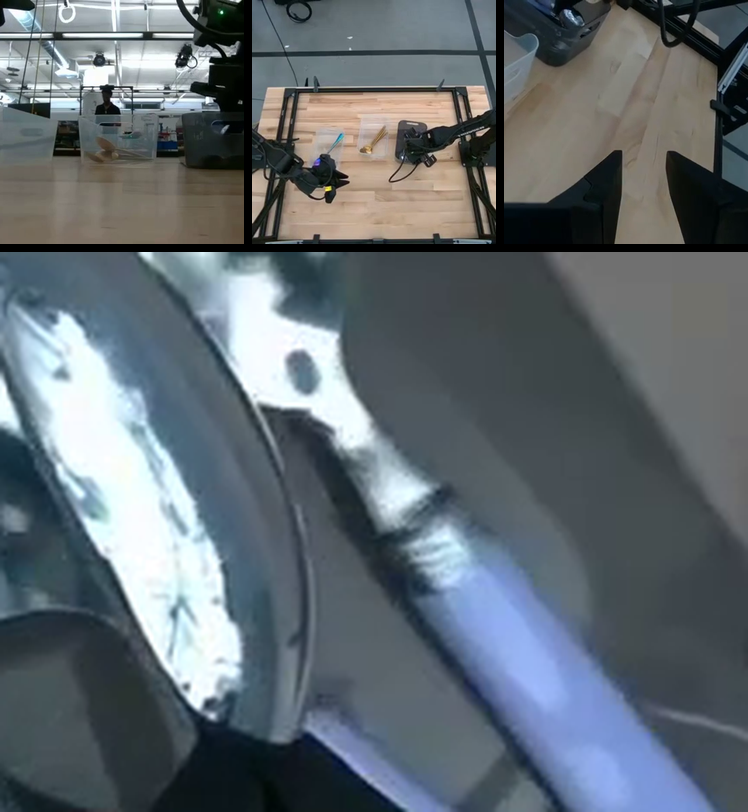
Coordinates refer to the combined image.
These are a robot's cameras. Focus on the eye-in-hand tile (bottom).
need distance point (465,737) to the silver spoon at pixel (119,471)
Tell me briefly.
Estimated: 0.090 m.

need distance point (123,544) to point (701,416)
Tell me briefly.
Estimated: 0.111 m.

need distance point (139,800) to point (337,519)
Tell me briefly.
Estimated: 0.043 m.

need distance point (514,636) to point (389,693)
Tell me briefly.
Estimated: 0.020 m.

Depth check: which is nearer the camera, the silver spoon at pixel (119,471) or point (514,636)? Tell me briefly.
That's the silver spoon at pixel (119,471).

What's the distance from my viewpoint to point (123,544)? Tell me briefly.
I'd say 0.090 m.

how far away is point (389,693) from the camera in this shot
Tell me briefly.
Its depth is about 0.156 m.

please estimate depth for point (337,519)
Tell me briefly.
I'd say 0.139 m.

